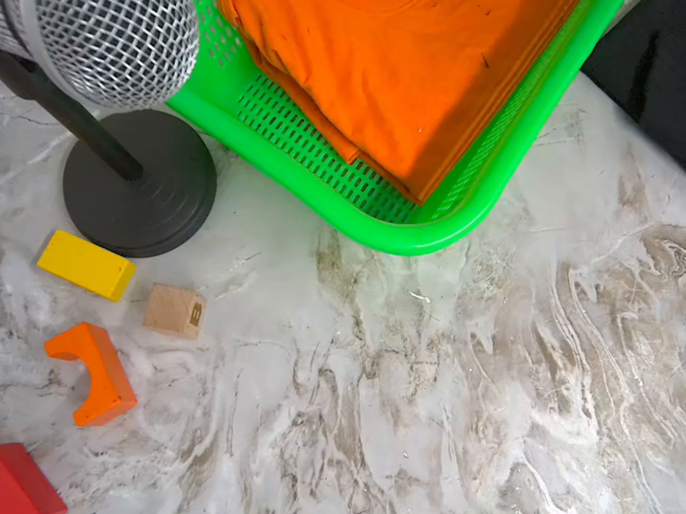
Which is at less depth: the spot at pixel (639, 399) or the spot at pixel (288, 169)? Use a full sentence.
When the spot at pixel (639, 399) and the spot at pixel (288, 169) are compared by distance to the camera, the closer is the spot at pixel (288, 169).
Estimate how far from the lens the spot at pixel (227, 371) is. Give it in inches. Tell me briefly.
The depth of the spot at pixel (227, 371) is 13.7 inches.
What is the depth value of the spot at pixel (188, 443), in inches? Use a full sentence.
The range from the camera to the spot at pixel (188, 443) is 13.2 inches.
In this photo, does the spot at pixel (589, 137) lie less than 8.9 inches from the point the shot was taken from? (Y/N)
N
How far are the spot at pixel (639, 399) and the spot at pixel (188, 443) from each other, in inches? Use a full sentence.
The direct distance between the spot at pixel (639, 399) and the spot at pixel (188, 443) works out to 13.1 inches.
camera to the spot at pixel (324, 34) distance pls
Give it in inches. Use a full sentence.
The camera is separated from the spot at pixel (324, 34) by 15.1 inches.
